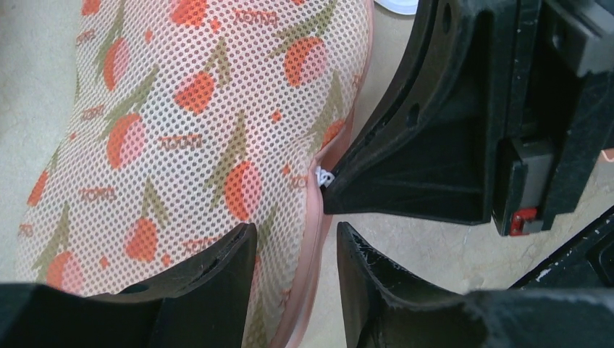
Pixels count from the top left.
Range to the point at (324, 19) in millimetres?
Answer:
164
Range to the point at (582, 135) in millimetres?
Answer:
83
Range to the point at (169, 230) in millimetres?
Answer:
154
